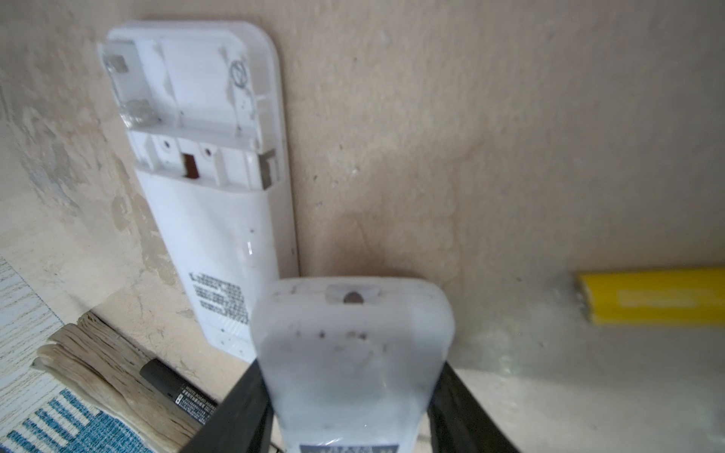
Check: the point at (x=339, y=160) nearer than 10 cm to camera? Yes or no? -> yes
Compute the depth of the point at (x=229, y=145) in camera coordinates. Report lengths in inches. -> The depth is 2.7 in.
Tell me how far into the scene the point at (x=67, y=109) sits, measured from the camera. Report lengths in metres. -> It's about 0.110 m away.
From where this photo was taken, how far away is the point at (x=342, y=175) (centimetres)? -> Estimated at 7.3 cm.
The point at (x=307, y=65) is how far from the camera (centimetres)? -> 6.3 cm or so.
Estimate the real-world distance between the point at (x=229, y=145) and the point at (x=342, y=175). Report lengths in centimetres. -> Somewhere around 3.2 cm.
